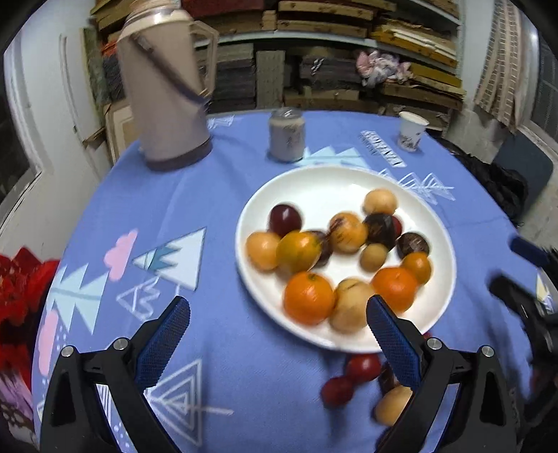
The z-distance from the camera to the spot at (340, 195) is 30.6 cm.
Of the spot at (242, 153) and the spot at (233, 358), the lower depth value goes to the spot at (233, 358).
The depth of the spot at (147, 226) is 28.8 cm.
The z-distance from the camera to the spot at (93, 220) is 29.5 cm.
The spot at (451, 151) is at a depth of 113.4 cm.
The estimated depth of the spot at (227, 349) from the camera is 17.7 cm.
